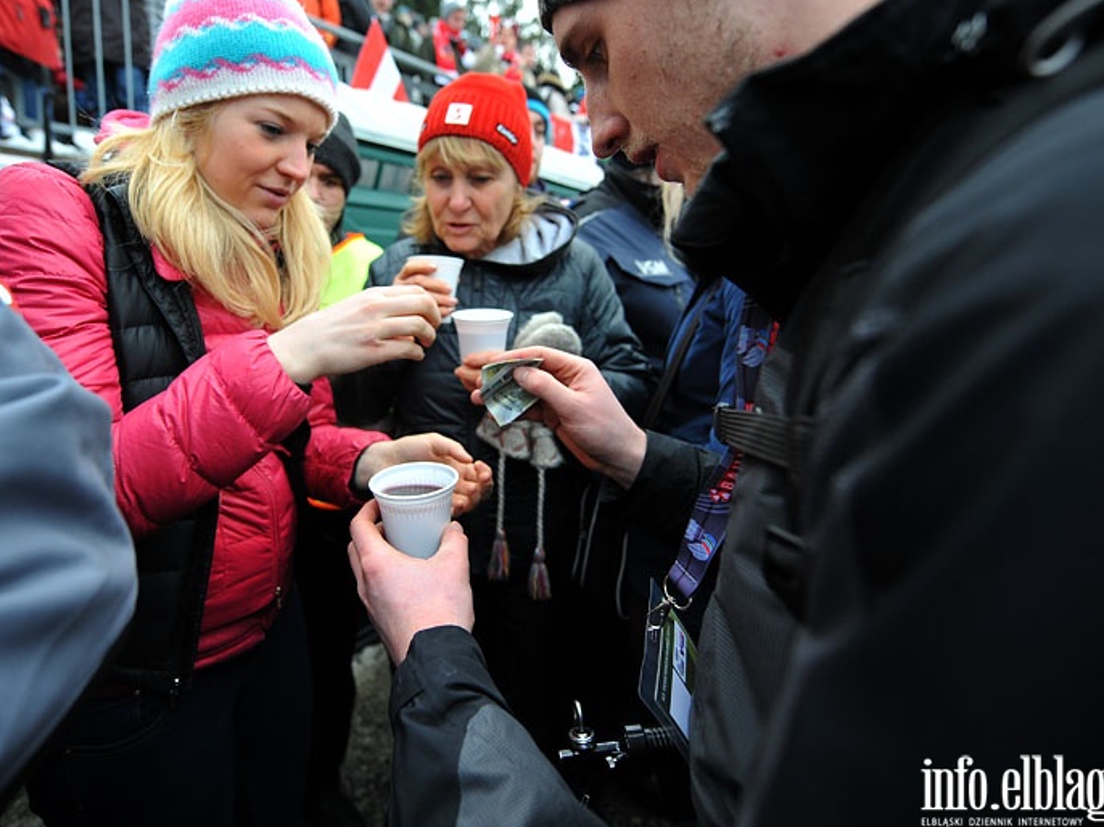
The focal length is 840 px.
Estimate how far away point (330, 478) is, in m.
1.04
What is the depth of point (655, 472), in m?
0.95
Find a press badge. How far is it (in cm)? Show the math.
Position in the image: (668, 668)
Edge pixels: (655, 583), (684, 758)
Span in the image = √((684 − 655)² + (758 − 583)²) = 177 px
Physical span ≈ 15.2 cm
Depth = focal length × physical span ÷ span in the image = 840 × 15.2 ÷ 177 = 72.1 cm
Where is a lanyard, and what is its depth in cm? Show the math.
Position in the image: (723, 483)
Edge pixels: (655, 628), (765, 312)
Span in the image = √((765 − 655)² + (628 − 312)²) = 335 px
Physical span ≈ 27.4 cm
Depth = focal length × physical span ÷ span in the image = 840 × 27.4 ÷ 335 = 68.7 cm
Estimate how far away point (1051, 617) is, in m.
0.33
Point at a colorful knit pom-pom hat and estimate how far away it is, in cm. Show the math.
Position in the image: (237, 34)
Edge pixels: (166, 4), (335, 76)
Span in the image = √((335 − 166)² + (76 − 4)²) = 184 px
Physical span ≈ 21.2 cm
Depth = focal length × physical span ÷ span in the image = 840 × 21.2 ÷ 184 = 96.8 cm
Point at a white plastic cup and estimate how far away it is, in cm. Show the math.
Position in the image: (416, 504)
Edge pixels: (414, 557), (416, 462)
Span in the image = √((416 − 414)² + (557 − 462)²) = 95 px
Physical span ≈ 8.6 cm
Depth = focal length × physical span ÷ span in the image = 840 × 8.6 ÷ 95 = 76.0 cm
